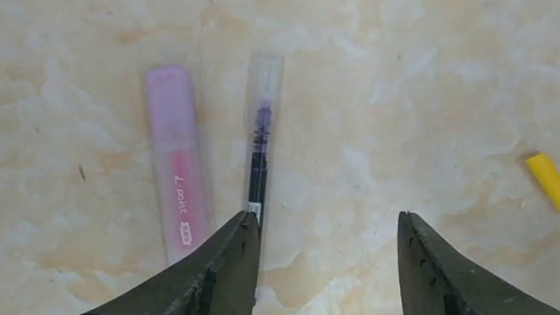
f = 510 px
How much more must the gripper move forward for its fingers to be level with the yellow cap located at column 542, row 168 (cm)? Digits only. 10.8
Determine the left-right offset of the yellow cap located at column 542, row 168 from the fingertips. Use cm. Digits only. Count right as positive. 12.7
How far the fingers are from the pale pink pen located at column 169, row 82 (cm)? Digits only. 16.4
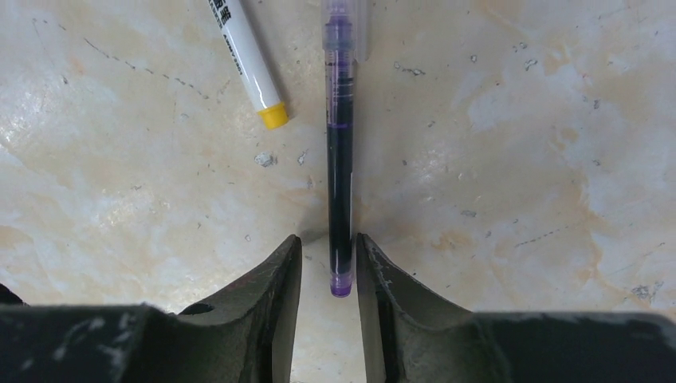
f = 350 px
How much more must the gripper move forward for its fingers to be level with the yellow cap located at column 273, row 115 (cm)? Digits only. 2.0
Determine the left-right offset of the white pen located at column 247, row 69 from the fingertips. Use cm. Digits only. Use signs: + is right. -2.7
